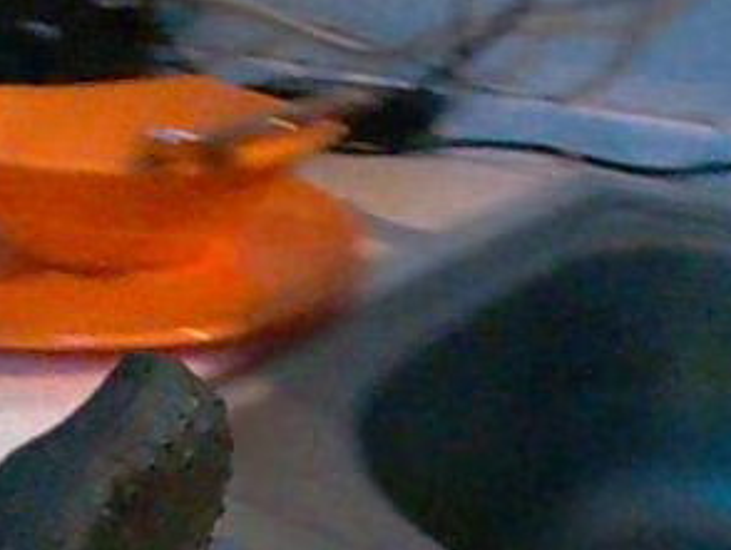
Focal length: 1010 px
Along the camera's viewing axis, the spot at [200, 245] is 17.2 inches out.
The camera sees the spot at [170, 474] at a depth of 3.3 inches.
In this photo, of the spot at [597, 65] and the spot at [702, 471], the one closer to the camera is the spot at [702, 471].
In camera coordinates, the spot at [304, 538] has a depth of 10.2 inches.
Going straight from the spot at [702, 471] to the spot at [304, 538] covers 13.9 inches.
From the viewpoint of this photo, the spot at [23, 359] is 14.2 inches away.
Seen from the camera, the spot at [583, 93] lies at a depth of 26.0 inches.
